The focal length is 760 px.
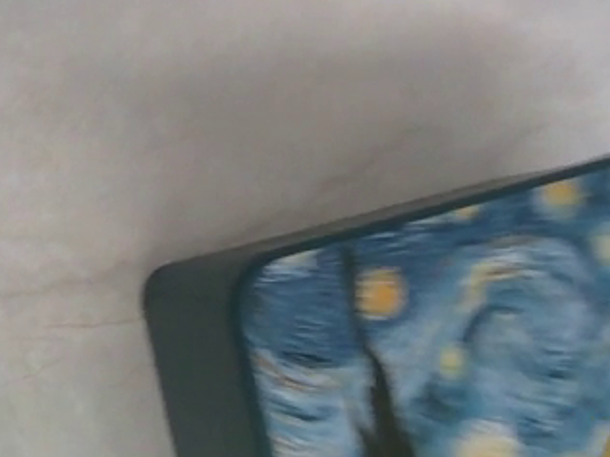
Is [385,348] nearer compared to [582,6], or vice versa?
[385,348]

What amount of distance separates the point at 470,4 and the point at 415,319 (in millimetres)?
173

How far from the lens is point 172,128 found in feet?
0.81

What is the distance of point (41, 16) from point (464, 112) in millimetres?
171

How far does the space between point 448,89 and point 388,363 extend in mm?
152

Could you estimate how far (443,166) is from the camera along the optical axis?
0.31 metres

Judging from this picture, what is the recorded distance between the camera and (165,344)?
0.738ft

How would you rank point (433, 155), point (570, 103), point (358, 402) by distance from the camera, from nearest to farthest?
point (358, 402) < point (433, 155) < point (570, 103)

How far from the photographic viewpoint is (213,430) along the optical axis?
0.20 metres

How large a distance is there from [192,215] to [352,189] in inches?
2.54

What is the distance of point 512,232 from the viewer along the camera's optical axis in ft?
0.71

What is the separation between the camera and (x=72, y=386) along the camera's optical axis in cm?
22.6

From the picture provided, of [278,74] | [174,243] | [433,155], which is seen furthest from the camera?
[433,155]

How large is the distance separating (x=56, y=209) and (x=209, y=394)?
3.03 inches

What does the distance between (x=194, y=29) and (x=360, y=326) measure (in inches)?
4.87

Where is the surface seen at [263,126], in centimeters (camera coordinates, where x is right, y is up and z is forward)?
(-1.5, 3.6, 26.6)

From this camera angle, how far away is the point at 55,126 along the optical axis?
228 millimetres

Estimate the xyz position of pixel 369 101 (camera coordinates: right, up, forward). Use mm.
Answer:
(24, 49, 290)

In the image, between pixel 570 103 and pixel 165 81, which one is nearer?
pixel 165 81

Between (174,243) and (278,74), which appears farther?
(278,74)

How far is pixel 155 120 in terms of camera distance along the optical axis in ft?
0.80

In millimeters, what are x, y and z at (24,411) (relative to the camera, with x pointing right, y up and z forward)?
(-82, -54, 218)

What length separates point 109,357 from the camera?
23.2cm
